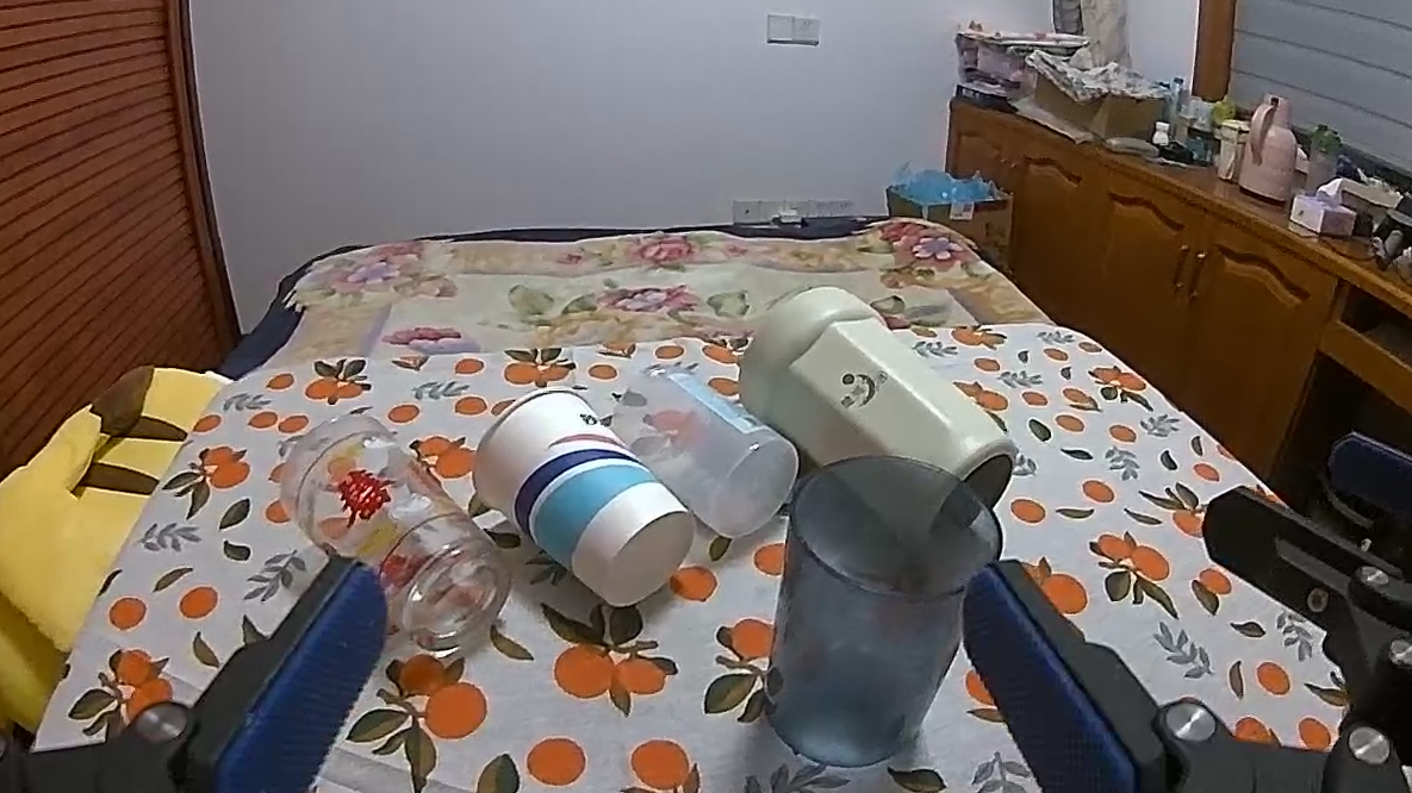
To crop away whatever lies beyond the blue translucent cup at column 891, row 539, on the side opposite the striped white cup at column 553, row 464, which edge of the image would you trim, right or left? right
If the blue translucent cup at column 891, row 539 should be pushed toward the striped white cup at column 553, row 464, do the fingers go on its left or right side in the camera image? right
